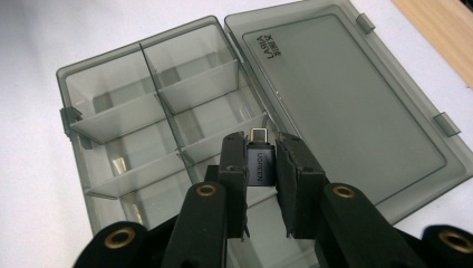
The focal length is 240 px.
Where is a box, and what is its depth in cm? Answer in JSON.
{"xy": [296, 73], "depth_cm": 22.3}
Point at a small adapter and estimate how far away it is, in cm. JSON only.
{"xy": [260, 150], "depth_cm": 9.2}
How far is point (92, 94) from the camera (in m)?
0.21
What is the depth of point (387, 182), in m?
0.19
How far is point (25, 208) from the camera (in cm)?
18.8
